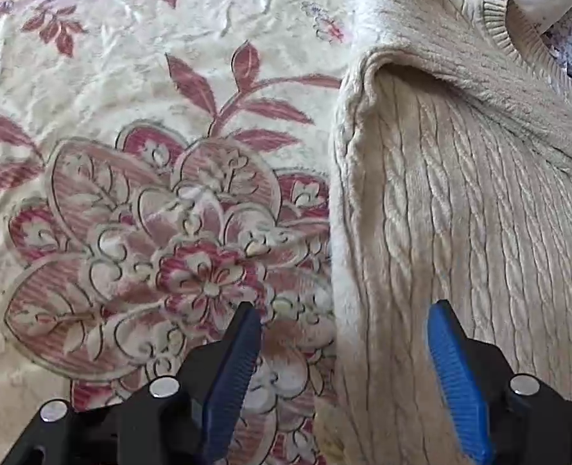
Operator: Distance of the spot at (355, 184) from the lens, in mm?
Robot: around 152 mm
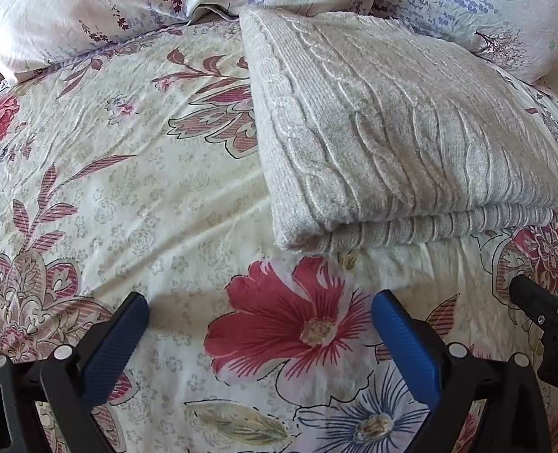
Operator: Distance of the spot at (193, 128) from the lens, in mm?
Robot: around 148 mm
